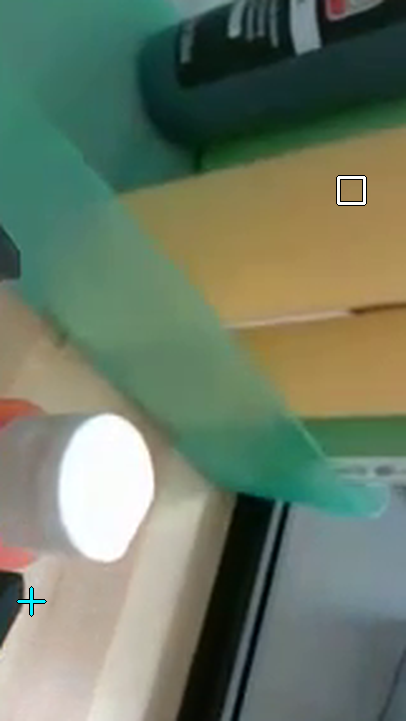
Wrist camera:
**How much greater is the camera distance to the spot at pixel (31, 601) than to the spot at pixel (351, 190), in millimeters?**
50

